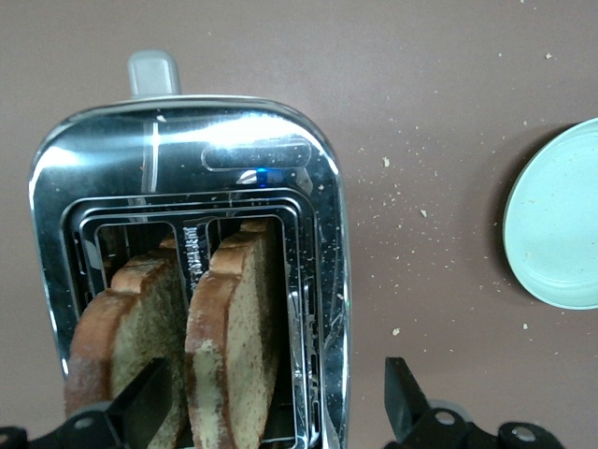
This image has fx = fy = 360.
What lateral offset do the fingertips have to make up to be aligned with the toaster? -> 55 mm to the left
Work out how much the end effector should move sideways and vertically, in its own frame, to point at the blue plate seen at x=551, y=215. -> 272 mm to the right / 57 mm up
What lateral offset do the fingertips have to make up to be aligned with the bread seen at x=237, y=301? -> 18 mm to the left
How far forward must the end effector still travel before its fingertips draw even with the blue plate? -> 219 mm
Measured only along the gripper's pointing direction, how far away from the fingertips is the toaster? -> 6 mm
